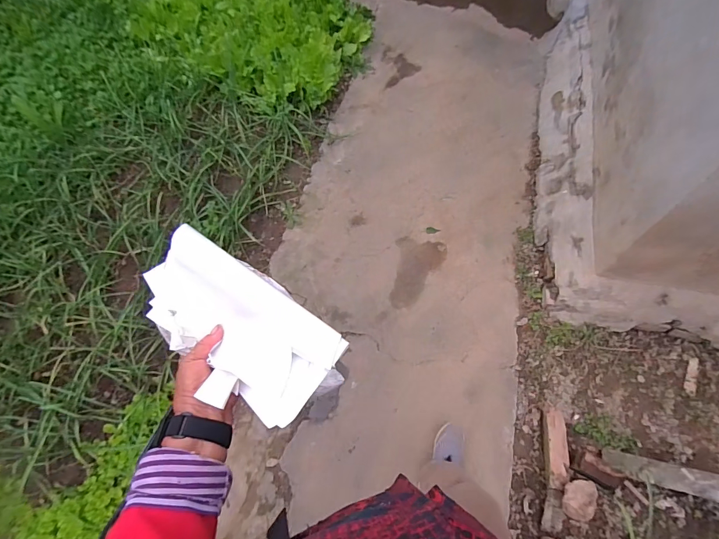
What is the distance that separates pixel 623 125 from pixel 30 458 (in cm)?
208.5

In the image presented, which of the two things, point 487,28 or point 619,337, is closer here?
point 619,337

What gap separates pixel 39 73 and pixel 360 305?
5.153 ft

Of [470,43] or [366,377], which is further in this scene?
[470,43]

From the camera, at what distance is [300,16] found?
5.806ft

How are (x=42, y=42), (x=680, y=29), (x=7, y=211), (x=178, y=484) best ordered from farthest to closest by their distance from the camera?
(x=42, y=42)
(x=7, y=211)
(x=680, y=29)
(x=178, y=484)

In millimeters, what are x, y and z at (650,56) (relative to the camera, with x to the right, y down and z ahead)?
(880, -640, 1187)

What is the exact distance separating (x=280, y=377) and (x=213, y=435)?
93 mm

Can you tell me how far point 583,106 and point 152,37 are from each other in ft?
5.95

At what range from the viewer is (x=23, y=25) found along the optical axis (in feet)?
5.19

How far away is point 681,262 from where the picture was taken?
43.06 inches

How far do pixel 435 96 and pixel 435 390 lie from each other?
1.31 m

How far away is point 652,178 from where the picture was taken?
104.8 cm

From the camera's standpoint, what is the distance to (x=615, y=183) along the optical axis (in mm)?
1222

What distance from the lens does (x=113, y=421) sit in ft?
3.73

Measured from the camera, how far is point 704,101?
908 millimetres

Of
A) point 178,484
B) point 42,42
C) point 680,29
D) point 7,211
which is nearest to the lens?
point 178,484

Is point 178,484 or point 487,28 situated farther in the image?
point 487,28

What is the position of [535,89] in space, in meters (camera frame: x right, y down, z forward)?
(0.790, -0.801, 1.746)

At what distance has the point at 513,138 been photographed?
166.6 centimetres

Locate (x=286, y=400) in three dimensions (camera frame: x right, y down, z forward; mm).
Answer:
(-80, 144, 400)

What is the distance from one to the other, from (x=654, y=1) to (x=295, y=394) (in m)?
1.59

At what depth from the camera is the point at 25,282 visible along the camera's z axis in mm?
1261
